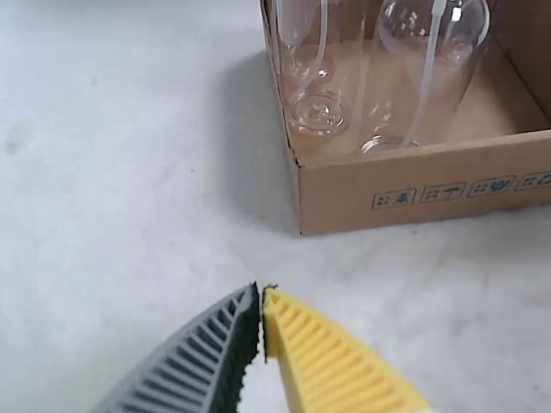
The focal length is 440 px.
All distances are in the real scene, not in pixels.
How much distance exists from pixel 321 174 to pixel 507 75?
0.174m

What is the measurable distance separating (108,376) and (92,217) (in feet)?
0.281

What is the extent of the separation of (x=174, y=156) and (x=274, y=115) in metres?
0.066

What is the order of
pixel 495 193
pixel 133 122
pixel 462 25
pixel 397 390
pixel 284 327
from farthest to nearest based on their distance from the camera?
pixel 133 122
pixel 495 193
pixel 462 25
pixel 284 327
pixel 397 390

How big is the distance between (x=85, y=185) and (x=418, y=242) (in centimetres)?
18.1

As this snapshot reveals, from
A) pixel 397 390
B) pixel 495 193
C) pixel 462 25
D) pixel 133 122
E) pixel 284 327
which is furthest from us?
pixel 133 122

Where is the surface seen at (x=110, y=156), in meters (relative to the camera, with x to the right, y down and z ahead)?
(-0.096, -0.029, 0.260)

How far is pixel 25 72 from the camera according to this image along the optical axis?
1.021 ft

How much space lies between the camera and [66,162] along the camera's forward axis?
259mm

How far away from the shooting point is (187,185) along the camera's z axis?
0.244 m

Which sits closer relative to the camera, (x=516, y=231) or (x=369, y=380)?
(x=369, y=380)

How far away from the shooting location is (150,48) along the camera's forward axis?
32.1 cm

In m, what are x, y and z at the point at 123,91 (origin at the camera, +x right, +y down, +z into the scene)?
(-0.099, -0.076, 0.294)

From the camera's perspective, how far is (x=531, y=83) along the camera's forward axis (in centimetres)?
26.2

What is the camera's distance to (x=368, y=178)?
0.183 m

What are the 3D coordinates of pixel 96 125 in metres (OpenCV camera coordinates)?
(-0.110, -0.050, 0.276)

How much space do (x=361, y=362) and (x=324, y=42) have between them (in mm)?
161

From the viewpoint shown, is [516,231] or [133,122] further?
[133,122]

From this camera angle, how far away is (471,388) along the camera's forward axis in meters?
0.175

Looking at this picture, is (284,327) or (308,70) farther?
(308,70)

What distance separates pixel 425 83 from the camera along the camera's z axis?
172mm

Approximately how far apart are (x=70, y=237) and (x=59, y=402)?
81 mm

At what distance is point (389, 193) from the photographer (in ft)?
0.638
